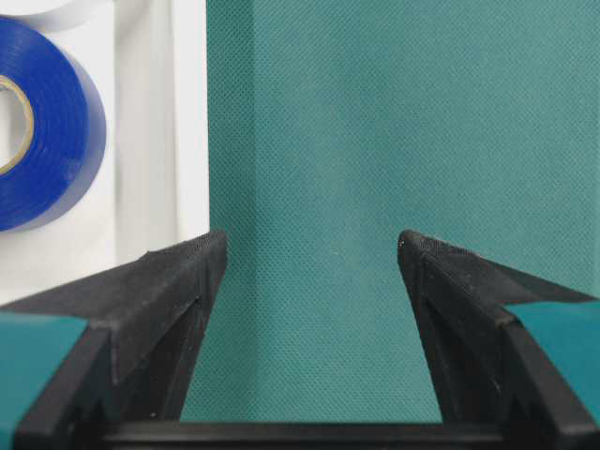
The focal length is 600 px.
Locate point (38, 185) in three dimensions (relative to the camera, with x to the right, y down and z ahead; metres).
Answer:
(-0.087, -0.012, 0.206)

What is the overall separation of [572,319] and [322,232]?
143 millimetres

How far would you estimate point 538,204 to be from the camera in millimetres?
222

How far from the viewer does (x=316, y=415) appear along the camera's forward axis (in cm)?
22.1

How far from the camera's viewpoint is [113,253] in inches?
8.88

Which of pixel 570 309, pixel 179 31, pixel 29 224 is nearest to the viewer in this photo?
pixel 570 309

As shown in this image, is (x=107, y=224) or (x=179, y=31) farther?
(x=107, y=224)

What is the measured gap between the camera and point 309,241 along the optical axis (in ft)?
0.735

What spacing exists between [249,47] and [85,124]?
67 mm

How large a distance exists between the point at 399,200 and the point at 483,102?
48 millimetres

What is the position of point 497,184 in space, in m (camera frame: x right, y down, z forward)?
(0.078, -0.014, 0.223)

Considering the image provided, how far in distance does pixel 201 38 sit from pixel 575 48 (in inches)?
5.52

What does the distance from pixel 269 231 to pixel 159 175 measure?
0.151 ft

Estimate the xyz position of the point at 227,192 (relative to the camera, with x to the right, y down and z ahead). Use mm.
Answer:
(-24, -11, 226)

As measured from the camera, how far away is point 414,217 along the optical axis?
0.223m

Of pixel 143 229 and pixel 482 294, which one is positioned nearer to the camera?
pixel 482 294

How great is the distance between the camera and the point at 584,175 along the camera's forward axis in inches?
8.73

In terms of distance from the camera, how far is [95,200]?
226 mm

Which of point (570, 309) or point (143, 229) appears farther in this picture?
point (143, 229)

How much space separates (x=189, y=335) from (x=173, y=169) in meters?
0.067

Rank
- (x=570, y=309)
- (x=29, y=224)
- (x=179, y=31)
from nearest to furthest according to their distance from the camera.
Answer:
1. (x=570, y=309)
2. (x=179, y=31)
3. (x=29, y=224)

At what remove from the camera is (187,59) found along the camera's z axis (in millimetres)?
187

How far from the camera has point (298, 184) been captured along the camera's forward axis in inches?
8.86
